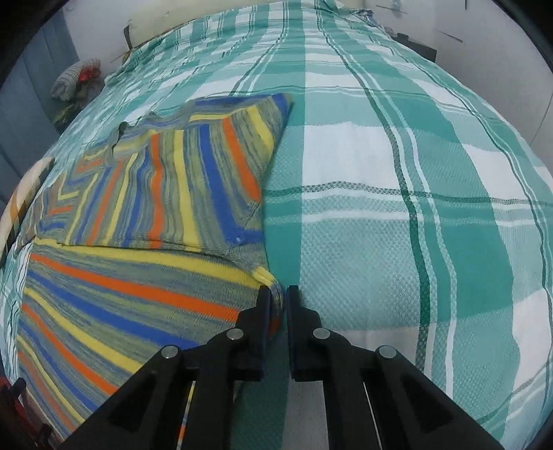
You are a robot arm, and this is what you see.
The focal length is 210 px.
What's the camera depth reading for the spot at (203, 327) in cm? About 9.6 centimetres.
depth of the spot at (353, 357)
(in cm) About 6.2 centimetres.
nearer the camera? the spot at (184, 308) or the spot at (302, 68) The spot at (184, 308).
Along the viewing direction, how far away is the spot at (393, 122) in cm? About 15.0 centimetres.
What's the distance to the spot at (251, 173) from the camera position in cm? About 13.7 centimetres.
